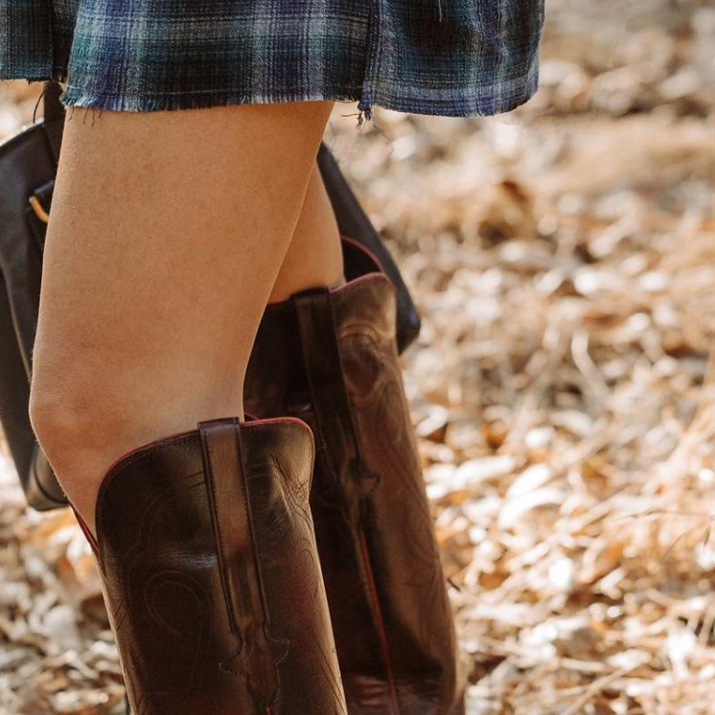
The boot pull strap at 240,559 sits 118.2 cm from the camera.
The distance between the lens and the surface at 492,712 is 172.1 cm.
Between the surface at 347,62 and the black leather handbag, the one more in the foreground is the surface at 347,62.
